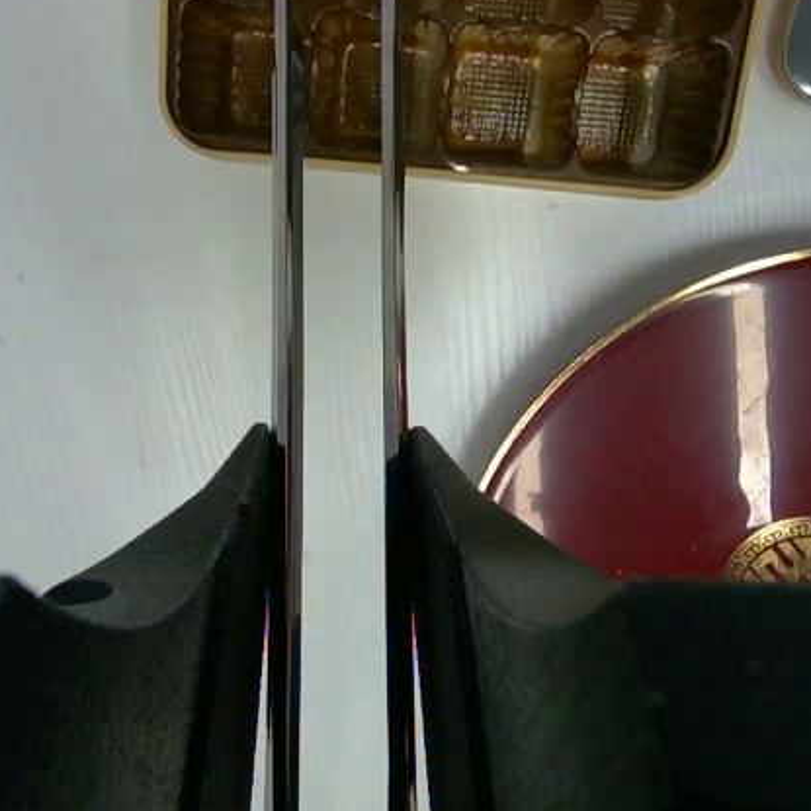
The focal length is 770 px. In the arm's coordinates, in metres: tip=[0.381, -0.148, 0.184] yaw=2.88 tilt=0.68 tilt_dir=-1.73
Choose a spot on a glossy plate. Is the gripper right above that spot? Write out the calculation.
Glossy plate: at (774, 426)
Where the gripper would land: (378, 316)
Offset right in the image: about 0.161 m
Offset up in the image: about -0.043 m
Image right, in the arm's axes = (cos(yaw), sin(yaw)) = (cos(2.88), sin(2.88)) = (-0.966, 0.259)
Image up, in the arm's axes = (-sin(yaw), cos(yaw)) = (-0.259, -0.966)
Move = offset right * image right + offset up * image up = 0.161 * (-0.966, 0.259) + (-0.043) * (-0.259, -0.966) = (-0.144, 0.083) m
New position = tip + move = (0.381, -0.148) + (-0.144, 0.083) = (0.237, -0.065) m
Distance to move = sqrt((-0.144)^2 + 0.083^2) = 0.166 m
Lined up (within 0.02 m)? 0.166 >= 0.02, so no
